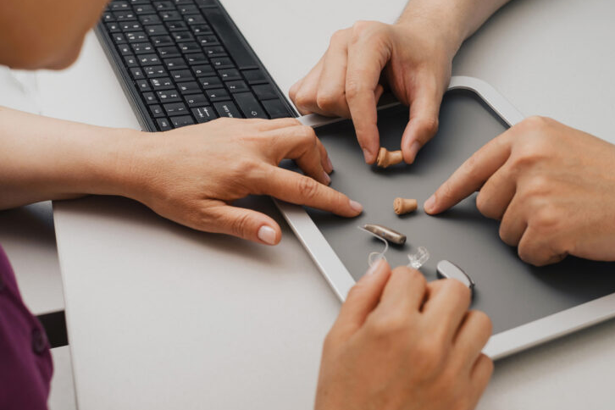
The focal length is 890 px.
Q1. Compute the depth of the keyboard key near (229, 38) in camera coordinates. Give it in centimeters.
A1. Its depth is about 77.6 centimeters.

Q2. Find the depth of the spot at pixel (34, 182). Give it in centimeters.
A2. 63.1 centimeters from the camera.

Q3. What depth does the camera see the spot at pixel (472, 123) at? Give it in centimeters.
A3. Looks like 69.9 centimeters.

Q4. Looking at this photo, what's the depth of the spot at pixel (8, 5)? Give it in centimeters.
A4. Maybe 51.0 centimeters.

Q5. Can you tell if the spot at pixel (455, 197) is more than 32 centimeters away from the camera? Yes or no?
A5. yes

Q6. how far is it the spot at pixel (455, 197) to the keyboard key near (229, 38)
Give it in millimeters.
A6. Around 274 millimeters, point to point.

